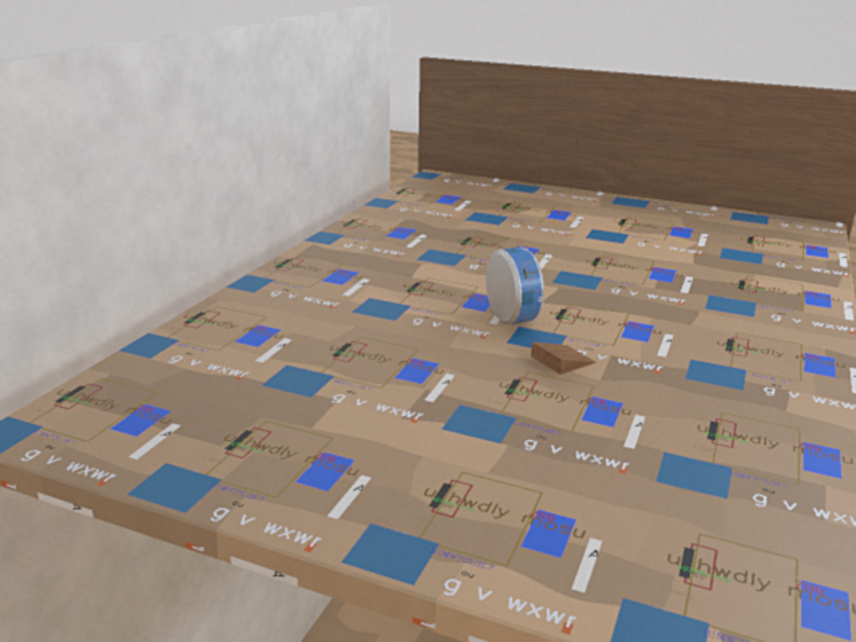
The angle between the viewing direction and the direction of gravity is 65°.
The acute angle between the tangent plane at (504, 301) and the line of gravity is 0°.
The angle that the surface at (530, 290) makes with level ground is 76°.
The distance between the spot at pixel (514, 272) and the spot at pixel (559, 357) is 4.5 inches.
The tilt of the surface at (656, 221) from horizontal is 0°.
